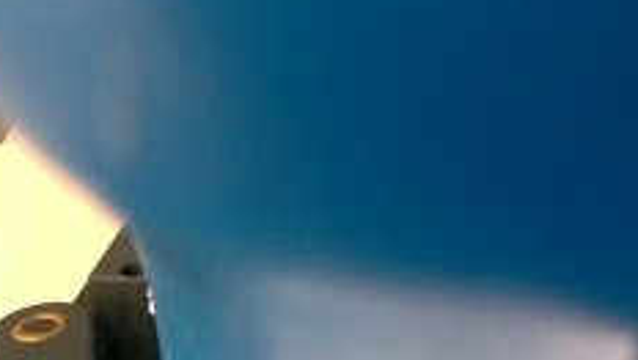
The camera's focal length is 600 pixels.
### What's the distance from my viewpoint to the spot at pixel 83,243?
1.186 metres

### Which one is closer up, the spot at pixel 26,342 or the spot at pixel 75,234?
The spot at pixel 26,342

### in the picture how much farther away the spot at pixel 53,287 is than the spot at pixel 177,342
1.049 metres

